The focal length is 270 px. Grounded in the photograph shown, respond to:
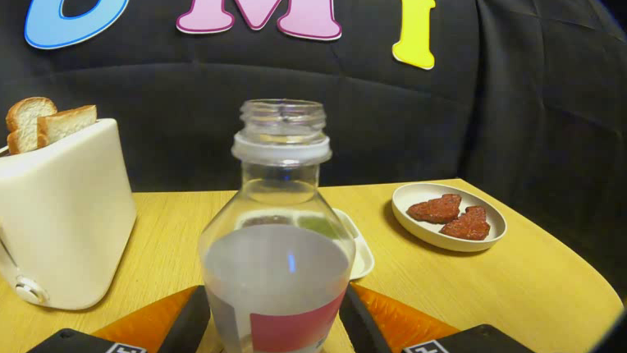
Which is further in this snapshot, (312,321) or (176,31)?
(176,31)

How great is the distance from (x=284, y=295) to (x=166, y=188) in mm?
497

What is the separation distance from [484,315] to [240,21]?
63.8cm

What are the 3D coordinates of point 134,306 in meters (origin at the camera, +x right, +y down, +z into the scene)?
(-0.155, 0.135, 0.173)

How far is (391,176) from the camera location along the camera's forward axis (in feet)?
2.355

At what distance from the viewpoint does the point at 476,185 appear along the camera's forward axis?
860 millimetres

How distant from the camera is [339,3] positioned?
1.590 feet

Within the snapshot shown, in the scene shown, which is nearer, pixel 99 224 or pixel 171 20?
pixel 99 224

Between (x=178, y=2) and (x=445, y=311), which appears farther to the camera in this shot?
(x=178, y=2)

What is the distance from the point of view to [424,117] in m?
0.698

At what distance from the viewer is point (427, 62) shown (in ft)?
2.093

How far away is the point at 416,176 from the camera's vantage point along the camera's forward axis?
76.6cm

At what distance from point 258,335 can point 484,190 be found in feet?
3.286

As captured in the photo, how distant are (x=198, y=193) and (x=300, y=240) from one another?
399mm

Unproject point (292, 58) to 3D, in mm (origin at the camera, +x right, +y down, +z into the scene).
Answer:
(-36, -274, 496)

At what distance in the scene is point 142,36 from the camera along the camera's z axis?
1.175 ft

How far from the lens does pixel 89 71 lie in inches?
13.15

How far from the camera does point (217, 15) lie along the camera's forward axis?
401 mm

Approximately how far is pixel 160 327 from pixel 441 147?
851mm

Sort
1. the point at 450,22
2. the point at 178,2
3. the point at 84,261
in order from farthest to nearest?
the point at 450,22 > the point at 178,2 > the point at 84,261

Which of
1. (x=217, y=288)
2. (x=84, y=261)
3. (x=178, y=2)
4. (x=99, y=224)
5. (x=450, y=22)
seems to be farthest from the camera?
(x=450, y=22)

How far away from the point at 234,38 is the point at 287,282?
51.0cm

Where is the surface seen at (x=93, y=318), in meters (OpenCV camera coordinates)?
(-0.188, 0.147, 0.143)
